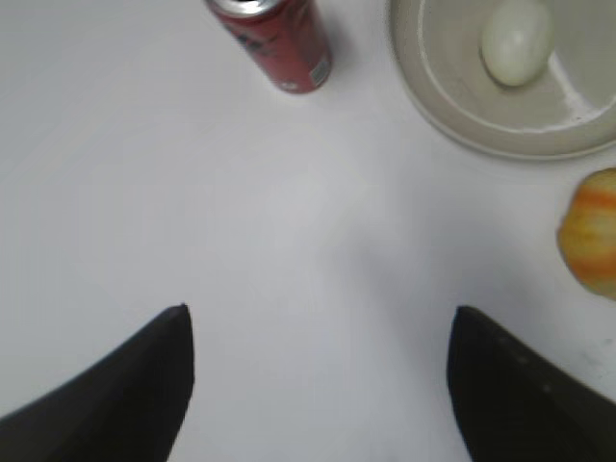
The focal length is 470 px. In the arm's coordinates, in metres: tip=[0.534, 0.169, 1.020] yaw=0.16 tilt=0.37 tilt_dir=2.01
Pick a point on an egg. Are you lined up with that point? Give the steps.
Egg: at (518, 33)
Spot straight below the gripper: (346, 253)
Error right in the picture ≈ 0.117 m
Error up in the picture ≈ 0.156 m
Picture right, in the arm's axes = (cos(yaw), sin(yaw)) = (cos(0.16), sin(0.16)) = (0.987, 0.159)
Picture up, in the arm's axes = (-sin(yaw), cos(yaw)) = (-0.159, 0.987)
Move = error right × picture right + error up × picture up = 0.117 × (0.987, 0.159) + 0.156 × (-0.159, 0.987) = (0.091, 0.173) m
New position = tip + move = (0.534, 0.169) + (0.091, 0.173) = (0.625, 0.342) m
Distance to move = √(0.091² + 0.173²) = 0.195 m
Lined up (within 0.02 m)? 0.195 ≥ 0.02, so no
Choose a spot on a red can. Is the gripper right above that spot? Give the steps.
Red can: at (281, 33)
Spot straight below the gripper: (346, 253)
Error right in the picture ≈ -0.035 m
Error up in the picture ≈ 0.134 m
Picture right, in the arm's axes = (cos(yaw), sin(yaw)) = (cos(0.16), sin(0.16)) = (0.987, 0.159)
Picture up, in the arm's axes = (-sin(yaw), cos(yaw)) = (-0.159, 0.987)
Move = error right × picture right + error up × picture up = -0.035 × (0.987, 0.159) + 0.134 × (-0.159, 0.987) = (-0.056, 0.127) m
New position = tip + move = (0.534, 0.169) + (-0.056, 0.127) = (0.478, 0.296) m
Distance to move = √((-0.056)² + 0.127²) = 0.139 m
Lined up (within 0.02 m)? 0.139 ≥ 0.02, so no
